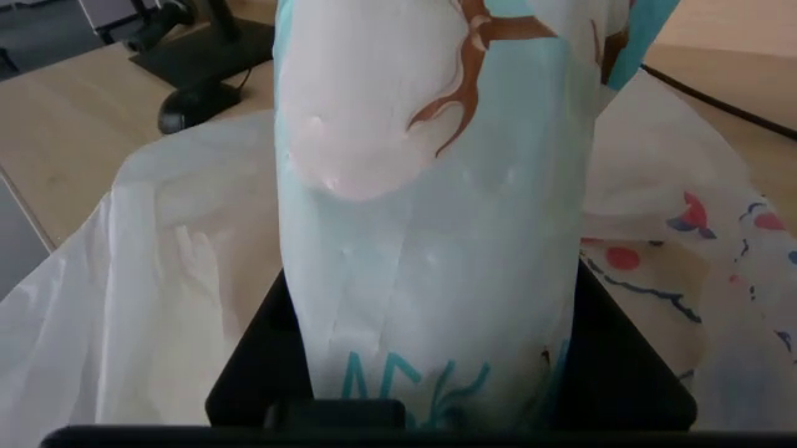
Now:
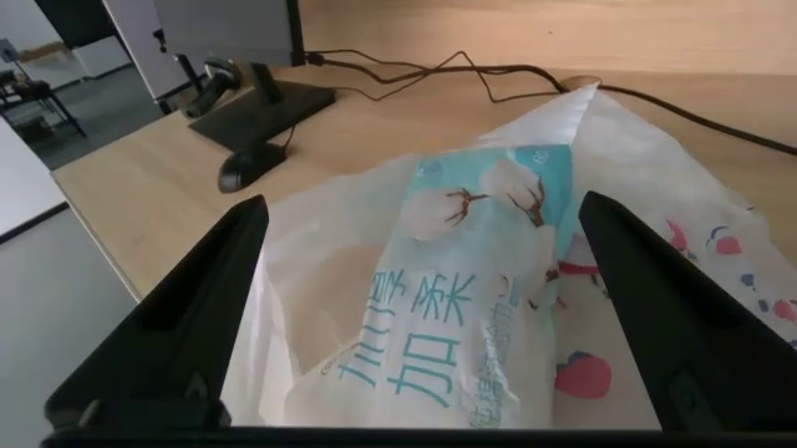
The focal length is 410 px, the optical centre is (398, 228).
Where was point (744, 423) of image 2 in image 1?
on the gripper
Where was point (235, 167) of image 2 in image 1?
[179, 105]
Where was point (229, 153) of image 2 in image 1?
[173, 90]
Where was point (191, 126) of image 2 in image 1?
[132, 59]
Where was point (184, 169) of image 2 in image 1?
[120, 105]
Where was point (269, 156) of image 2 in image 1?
[220, 97]
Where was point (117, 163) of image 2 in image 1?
[39, 93]
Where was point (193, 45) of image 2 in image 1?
out of view
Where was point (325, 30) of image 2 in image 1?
out of view
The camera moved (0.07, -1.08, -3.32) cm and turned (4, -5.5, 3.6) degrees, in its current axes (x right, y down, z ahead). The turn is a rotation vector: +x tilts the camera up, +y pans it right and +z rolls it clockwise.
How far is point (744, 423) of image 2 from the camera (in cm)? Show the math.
Match in image 1: it moves with the camera, so can't triangulate
Depth: about 6.4 cm
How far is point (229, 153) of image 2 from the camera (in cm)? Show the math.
Match in image 1: (173, 90)
Lens distortion: small
With the camera's turn undone = (173, 90) rotated by (-4, 5.5, -3.6) degrees = (219, 139)
Parallax in y = 139 - 153 = -14 px
Pixels from centre = 139 - 228 = -89 px
Depth = (focal length * move down - pixels from centre * move ahead) / parallax = (410 * (-1.08) - (-89) * (-3.32)) / (-14) = (-442.8 - 295.48) / (-14) = -738.28 / (-14) = 52.7 cm
